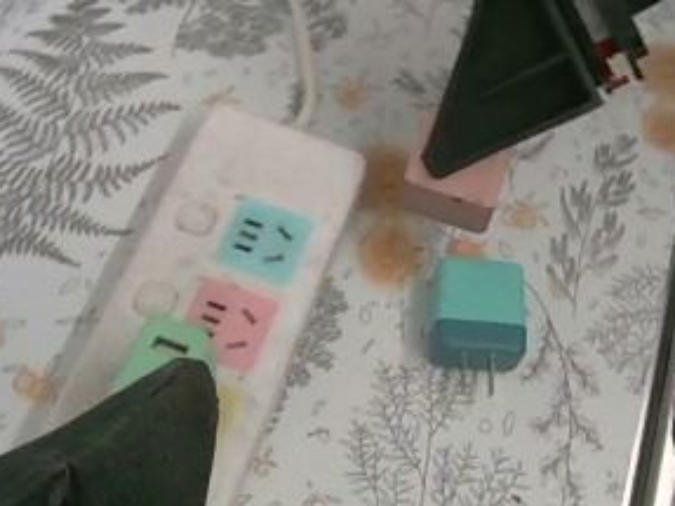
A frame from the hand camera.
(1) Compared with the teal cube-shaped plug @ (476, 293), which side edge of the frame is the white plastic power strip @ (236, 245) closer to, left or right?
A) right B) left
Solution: B)
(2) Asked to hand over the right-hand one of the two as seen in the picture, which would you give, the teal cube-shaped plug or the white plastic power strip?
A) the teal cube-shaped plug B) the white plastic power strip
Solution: A)
